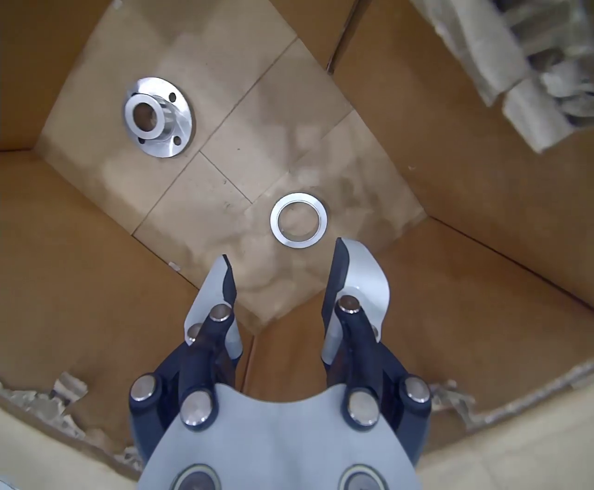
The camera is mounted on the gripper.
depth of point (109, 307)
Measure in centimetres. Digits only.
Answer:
16.5
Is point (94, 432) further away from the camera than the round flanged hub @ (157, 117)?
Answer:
No.
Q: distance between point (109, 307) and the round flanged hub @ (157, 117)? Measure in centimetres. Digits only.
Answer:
14.7
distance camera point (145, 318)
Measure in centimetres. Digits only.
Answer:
18.3
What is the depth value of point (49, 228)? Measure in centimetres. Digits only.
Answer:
16.3
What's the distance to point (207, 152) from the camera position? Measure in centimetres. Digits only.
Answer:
18.9
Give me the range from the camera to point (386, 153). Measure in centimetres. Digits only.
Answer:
18.3
